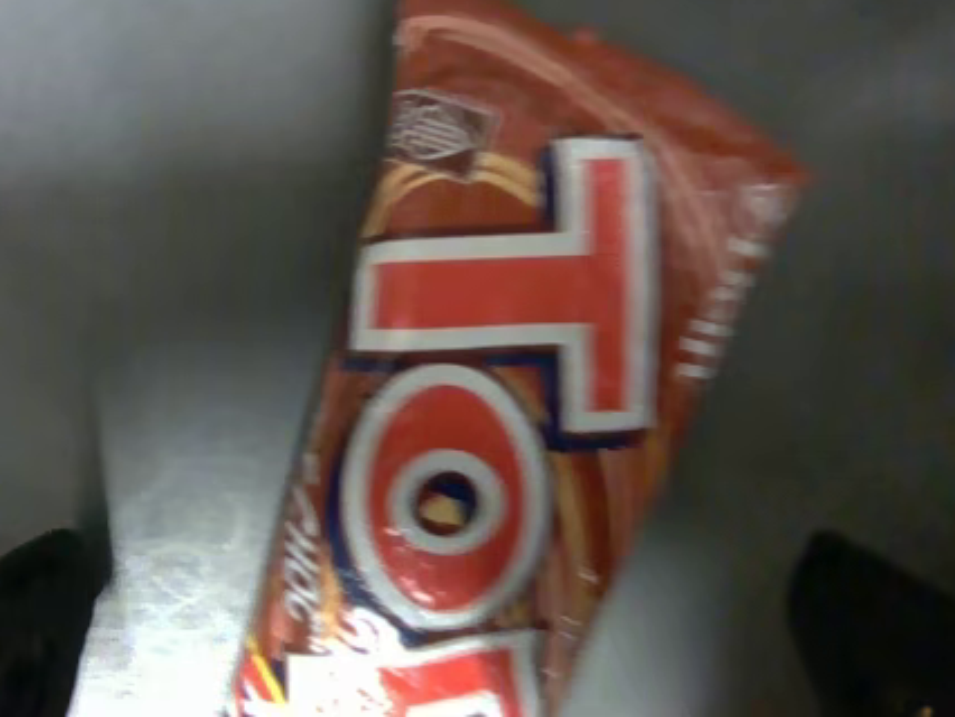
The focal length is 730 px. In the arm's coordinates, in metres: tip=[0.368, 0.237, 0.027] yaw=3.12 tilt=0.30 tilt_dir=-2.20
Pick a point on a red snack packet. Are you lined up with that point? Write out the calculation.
Red snack packet: at (579, 205)
Spot straight below the gripper: (425, 572)
Error right in the picture ≈ 0.014 m
Error up in the picture ≈ 0.048 m
Picture right, in the arm's axes = (cos(yaw), sin(yaw)) = (cos(3.12), sin(3.12)) = (-1.000, 0.022)
Picture up, in the arm's axes = (-sin(yaw), cos(yaw)) = (-0.022, -1.000)
Move = error right * picture right + error up * picture up = 0.014 * (-1.000, 0.022) + 0.048 * (-0.022, -1.000) = (-0.015, -0.048) m
Target = tip + move = (0.368, 0.237) + (-0.015, -0.048) = (0.353, 0.189) m
Distance to move = sqrt((-0.015)^2 + (-0.048)^2) = 0.050 m
Lined up (within 0.02 m)? 0.050 >= 0.02, so no
